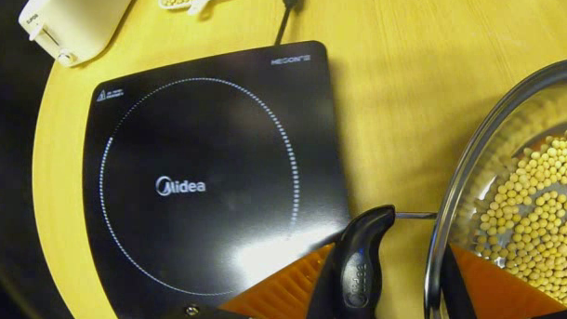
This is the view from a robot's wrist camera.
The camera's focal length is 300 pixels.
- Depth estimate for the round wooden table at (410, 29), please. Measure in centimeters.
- 21.5 cm
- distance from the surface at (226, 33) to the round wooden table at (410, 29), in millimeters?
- 167 mm
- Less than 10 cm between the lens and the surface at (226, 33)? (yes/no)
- No
